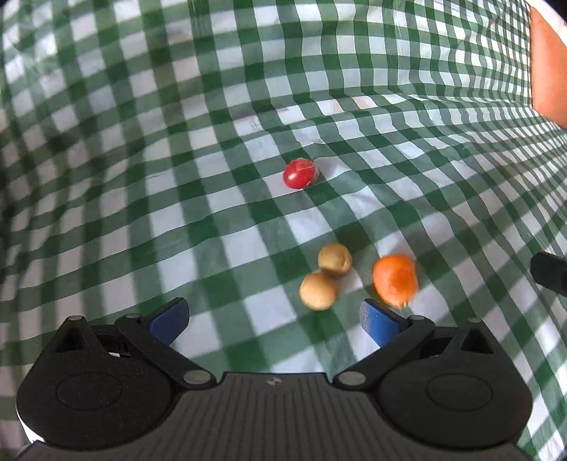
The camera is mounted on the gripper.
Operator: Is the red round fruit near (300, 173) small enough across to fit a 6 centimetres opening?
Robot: Yes.
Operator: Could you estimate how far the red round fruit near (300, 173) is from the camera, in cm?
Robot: 24.4
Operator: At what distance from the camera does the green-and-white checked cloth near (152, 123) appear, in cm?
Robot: 30.2
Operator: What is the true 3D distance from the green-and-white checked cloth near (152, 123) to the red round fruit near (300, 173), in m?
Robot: 0.217
